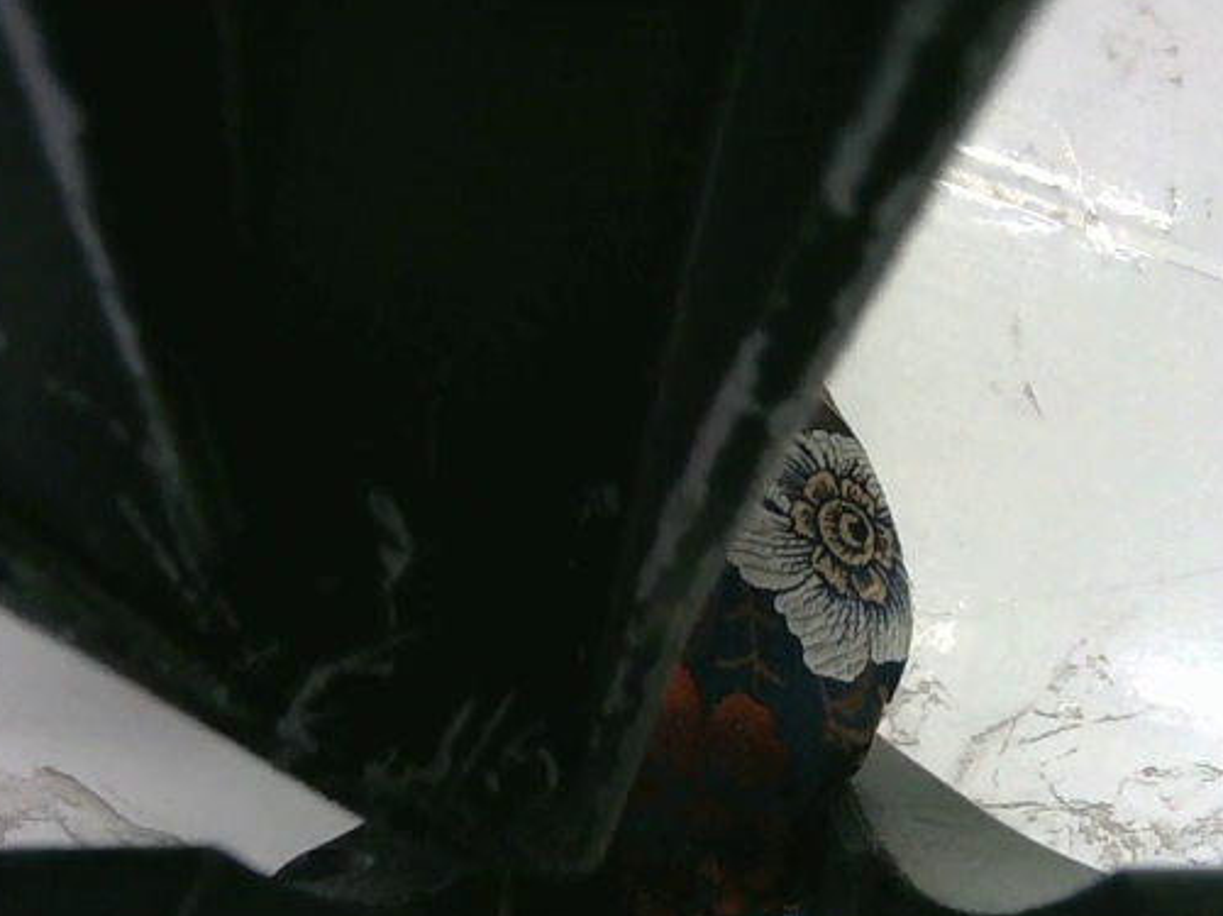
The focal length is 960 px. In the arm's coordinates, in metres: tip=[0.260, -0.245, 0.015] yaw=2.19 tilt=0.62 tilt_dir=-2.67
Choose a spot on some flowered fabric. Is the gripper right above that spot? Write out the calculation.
Flowered fabric: pixel (787, 677)
Where the gripper would land: (689, 680)
Gap right in the picture ≈ 0.004 m
Gap up in the picture ≈ 0.024 m
Picture right, in the arm's axes = (cos(yaw), sin(yaw)) = (cos(2.19), sin(2.19)) = (-0.580, 0.814)
Picture up, in the arm's axes = (-sin(yaw), cos(yaw)) = (-0.814, -0.580)
Move = gap right · picture right + gap up · picture up = 0.004 · (-0.580, 0.814) + 0.024 · (-0.814, -0.580) = (-0.022, -0.011) m
Target = tip + move = (0.260, -0.245) + (-0.022, -0.011) = (0.238, -0.256) m
Distance to move = √((-0.022)² + (-0.011)²) = 0.025 m
Lined up (within 0.02 m)? 0.025 ≥ 0.02, so no
